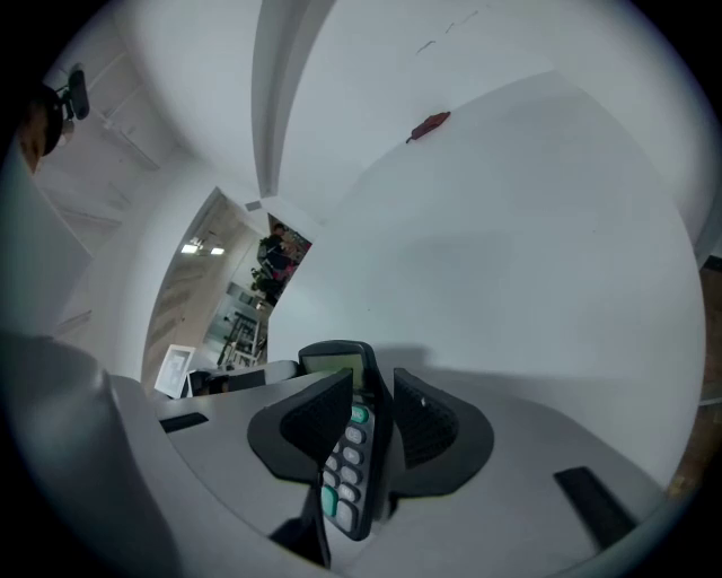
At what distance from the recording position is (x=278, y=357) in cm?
36.9

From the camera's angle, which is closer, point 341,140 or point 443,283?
point 443,283

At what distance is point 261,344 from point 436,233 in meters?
4.729

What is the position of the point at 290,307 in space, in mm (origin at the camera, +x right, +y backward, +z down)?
(-237, -510, 67)

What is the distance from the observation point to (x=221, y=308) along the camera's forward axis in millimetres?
4048

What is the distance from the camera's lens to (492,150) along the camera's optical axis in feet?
0.576

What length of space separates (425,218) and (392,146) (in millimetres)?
691

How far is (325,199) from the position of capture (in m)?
1.416

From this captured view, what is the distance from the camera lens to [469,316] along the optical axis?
0.367 ft

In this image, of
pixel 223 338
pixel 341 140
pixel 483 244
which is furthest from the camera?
pixel 223 338

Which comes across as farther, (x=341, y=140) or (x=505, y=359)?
(x=341, y=140)

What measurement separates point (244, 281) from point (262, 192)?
3.862 meters

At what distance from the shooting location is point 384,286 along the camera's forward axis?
0.685ft

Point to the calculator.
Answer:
[344,469]

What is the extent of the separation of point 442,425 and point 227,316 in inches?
228.66

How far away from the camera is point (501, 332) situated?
0.295 feet

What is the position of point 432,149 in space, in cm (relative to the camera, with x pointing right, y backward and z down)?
(16.2, -33.0, -33.1)

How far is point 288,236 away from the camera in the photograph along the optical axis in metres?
2.783
